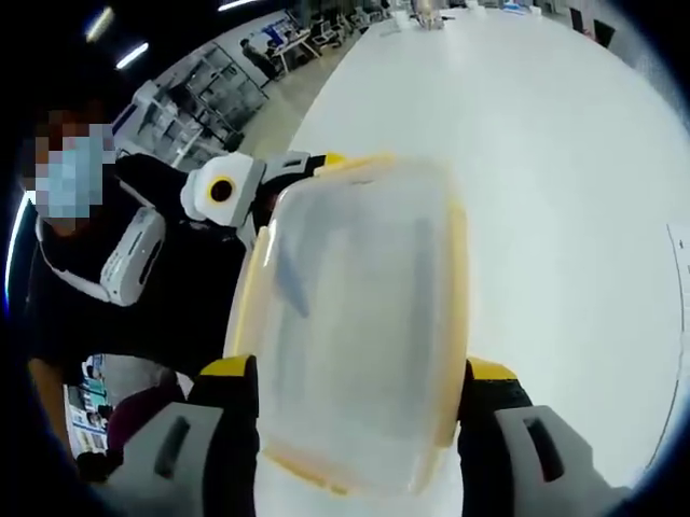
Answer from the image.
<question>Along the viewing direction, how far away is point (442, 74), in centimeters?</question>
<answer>It's about 18.9 cm away.</answer>
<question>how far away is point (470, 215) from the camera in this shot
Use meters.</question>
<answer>That's 0.155 m.</answer>
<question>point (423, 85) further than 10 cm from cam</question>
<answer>Yes.</answer>
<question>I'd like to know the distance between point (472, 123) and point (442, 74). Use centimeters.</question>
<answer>Roughly 9.8 cm in a straight line.</answer>
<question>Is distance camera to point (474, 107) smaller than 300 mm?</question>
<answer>Yes.</answer>
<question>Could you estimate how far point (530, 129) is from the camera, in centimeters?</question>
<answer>Roughly 13.6 cm.</answer>
